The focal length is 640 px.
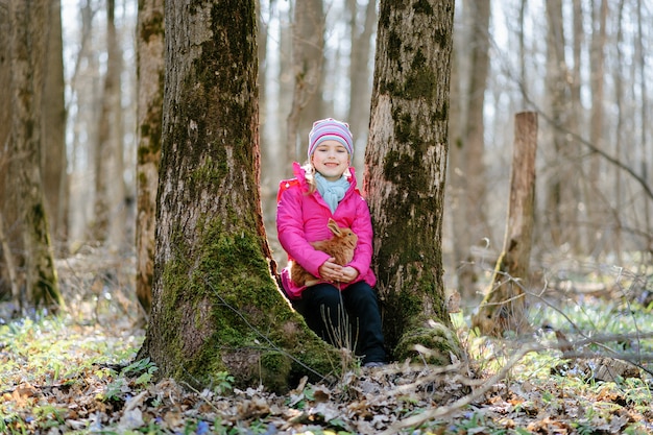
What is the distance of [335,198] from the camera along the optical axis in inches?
187

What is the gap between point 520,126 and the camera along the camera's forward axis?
6980 mm

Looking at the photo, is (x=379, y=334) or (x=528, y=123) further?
(x=528, y=123)

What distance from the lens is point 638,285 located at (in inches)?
314

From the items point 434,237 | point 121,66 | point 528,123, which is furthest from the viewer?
point 121,66

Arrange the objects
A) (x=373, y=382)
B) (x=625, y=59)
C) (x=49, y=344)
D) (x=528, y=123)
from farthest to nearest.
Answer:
(x=625, y=59) > (x=528, y=123) > (x=49, y=344) > (x=373, y=382)

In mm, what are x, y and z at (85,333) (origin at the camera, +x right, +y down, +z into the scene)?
(-2505, 1201, 6613)

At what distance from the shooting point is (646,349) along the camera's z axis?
6.06 m

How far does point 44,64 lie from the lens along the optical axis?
328 inches

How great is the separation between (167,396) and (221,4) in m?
2.53

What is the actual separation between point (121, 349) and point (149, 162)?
208cm

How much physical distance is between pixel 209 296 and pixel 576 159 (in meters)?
7.69

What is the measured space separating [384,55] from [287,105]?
24764mm

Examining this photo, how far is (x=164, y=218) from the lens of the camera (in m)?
4.33

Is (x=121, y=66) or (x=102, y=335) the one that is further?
(x=121, y=66)

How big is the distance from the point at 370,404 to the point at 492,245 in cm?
789

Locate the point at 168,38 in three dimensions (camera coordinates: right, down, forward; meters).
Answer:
(-1.09, -1.23, 4.38)

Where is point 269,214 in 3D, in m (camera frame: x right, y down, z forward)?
(-1.30, -0.07, 14.61)

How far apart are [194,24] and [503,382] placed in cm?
320

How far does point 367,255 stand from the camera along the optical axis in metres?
4.58

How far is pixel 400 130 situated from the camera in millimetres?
4691

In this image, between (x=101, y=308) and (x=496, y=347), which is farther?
(x=101, y=308)

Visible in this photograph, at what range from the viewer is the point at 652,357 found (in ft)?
11.1
